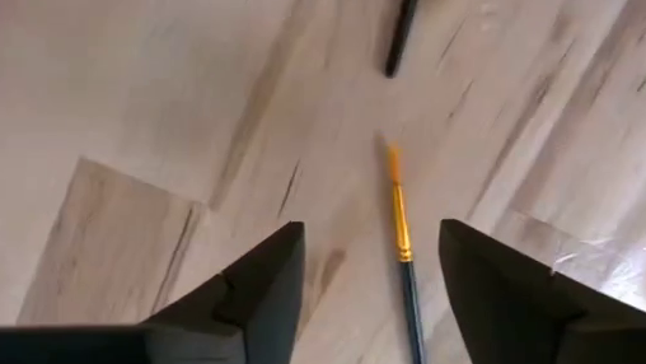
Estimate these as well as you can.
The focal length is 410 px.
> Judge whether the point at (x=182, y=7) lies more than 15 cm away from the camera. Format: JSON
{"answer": false}
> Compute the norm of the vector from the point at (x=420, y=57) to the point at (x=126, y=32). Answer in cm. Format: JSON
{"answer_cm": 8.6}
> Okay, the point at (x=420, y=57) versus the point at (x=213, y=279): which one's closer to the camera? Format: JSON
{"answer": "point at (x=213, y=279)"}
